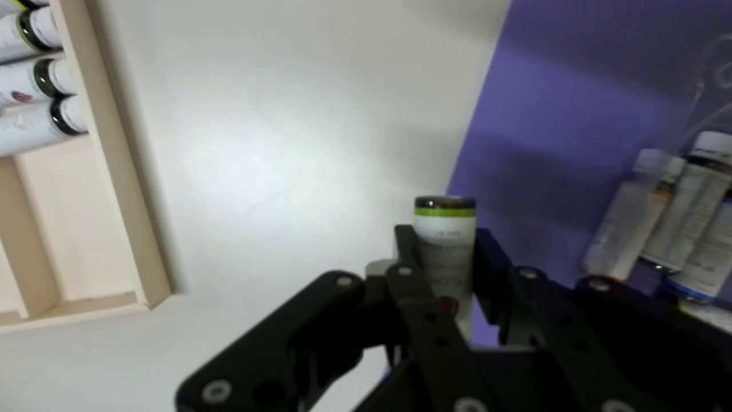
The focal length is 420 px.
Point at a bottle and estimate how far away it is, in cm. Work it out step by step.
Pixel: (42, 125)
Edge pixels: (33, 105), (45, 146)
Apparent size = √((45 − 33)² + (146 − 105)²) = 43 px
Physical size ≈ 2.5 cm
Depth = focal length × physical size ÷ apparent size = 420 × 2.5 ÷ 43 = 24.4 cm
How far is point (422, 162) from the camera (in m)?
0.26
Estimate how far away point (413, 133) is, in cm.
25.9
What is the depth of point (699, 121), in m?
0.24
